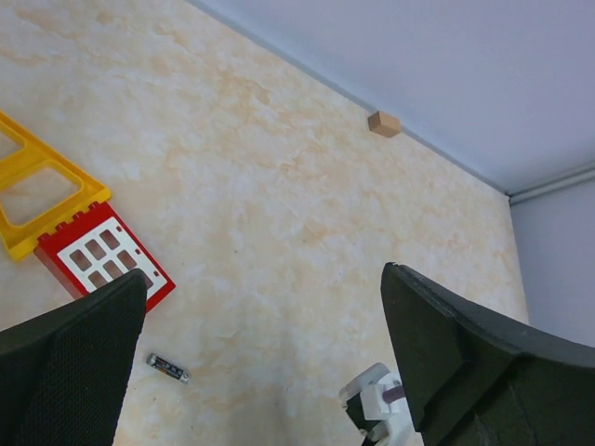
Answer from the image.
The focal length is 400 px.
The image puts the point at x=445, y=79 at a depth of 640mm.
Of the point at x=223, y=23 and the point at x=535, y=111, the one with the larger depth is the point at x=535, y=111.
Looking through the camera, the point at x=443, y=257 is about 680mm away.
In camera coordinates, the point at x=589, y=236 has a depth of 815mm.
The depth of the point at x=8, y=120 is 316mm.
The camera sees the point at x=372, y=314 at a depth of 536mm.
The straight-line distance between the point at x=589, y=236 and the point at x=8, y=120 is 956mm.
